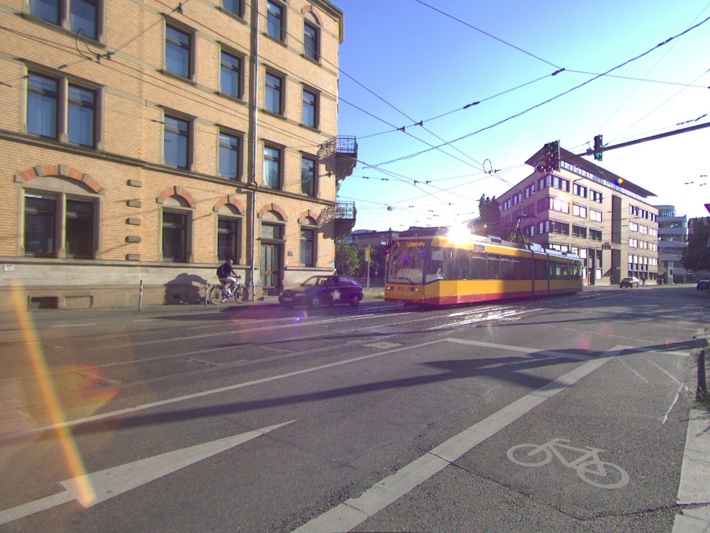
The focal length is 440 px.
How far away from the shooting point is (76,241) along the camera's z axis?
15423 mm

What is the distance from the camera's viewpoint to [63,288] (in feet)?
47.0

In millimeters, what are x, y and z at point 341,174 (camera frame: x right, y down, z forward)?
(-805, -5304, 26522)

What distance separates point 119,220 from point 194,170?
11.4ft

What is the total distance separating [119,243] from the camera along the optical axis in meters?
15.7

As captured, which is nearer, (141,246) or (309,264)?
(141,246)

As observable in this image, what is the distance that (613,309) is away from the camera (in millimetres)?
16945

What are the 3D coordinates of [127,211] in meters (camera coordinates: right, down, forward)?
(-7.95, -1.85, 15.90)

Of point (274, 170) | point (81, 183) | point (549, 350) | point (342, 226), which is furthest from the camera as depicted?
point (342, 226)

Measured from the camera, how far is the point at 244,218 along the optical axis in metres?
19.8

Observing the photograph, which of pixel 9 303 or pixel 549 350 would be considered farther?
pixel 9 303

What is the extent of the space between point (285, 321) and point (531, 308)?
10.3 m

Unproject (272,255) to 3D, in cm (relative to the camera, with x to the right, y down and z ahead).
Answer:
(-405, -53, 2188)

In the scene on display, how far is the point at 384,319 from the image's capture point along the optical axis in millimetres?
12814

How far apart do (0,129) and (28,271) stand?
392 centimetres

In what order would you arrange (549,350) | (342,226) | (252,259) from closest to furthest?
(549,350), (252,259), (342,226)

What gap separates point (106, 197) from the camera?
15.3 metres

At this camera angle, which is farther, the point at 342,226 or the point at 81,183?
the point at 342,226

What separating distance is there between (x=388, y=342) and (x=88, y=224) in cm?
1177

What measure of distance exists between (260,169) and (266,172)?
1.91ft

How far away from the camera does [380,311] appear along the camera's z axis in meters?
15.7

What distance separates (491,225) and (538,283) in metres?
47.5

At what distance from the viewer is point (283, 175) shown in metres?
21.5
